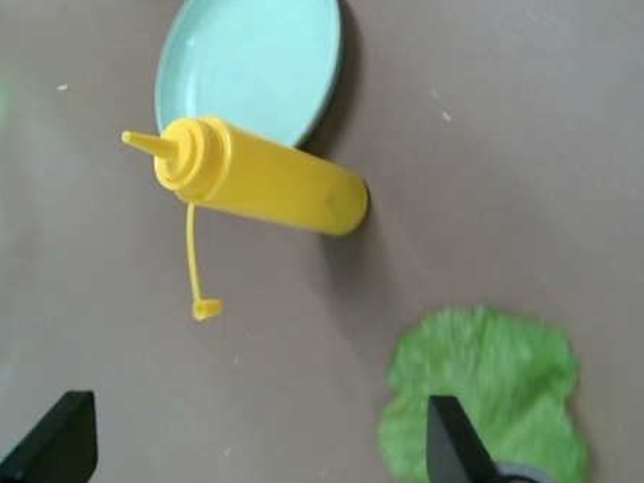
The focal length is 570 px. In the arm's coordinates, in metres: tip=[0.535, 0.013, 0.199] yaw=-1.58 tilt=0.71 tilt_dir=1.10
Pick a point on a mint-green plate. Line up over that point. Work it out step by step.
Mint-green plate: at (250, 57)
Spot straight below the gripper: (488, 356)
Error right in the image ≈ -0.190 m
Error up in the image ≈ 0.234 m
Image right, in the arm's axes = (cos(yaw), sin(yaw)) = (cos(-1.58), sin(-1.58)) = (-0.009, -1.000)
Image up, in the arm's axes = (-sin(yaw), cos(yaw)) = (1.000, -0.009)
Move = error right * image right + error up * image up = -0.190 * (-0.009, -1.000) + 0.234 * (1.000, -0.009) = (0.236, 0.188) m
Goal = tip + move = (0.535, 0.013) + (0.236, 0.188) = (0.771, 0.201) m
Distance to move = sqrt(0.236^2 + 0.188^2) = 0.302 m
Lined up before the move (within 0.02 m)? 0.302 >= 0.02, so no
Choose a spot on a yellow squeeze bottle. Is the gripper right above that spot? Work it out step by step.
Yellow squeeze bottle: at (218, 167)
Spot straight below the gripper: (488, 356)
Error right in the image ≈ -0.085 m
Error up in the image ≈ 0.097 m
Image right, in the arm's axes = (cos(yaw), sin(yaw)) = (cos(-1.58), sin(-1.58)) = (-0.009, -1.000)
Image up, in the arm's axes = (-sin(yaw), cos(yaw)) = (1.000, -0.009)
Move = error right * image right + error up * image up = -0.085 * (-0.009, -1.000) + 0.097 * (1.000, -0.009) = (0.098, 0.084) m
Goal = tip + move = (0.535, 0.013) + (0.098, 0.084) = (0.633, 0.097) m
Distance to move = sqrt(0.098^2 + 0.084^2) = 0.129 m
Lined up (within 0.02 m)? 0.129 >= 0.02, so no
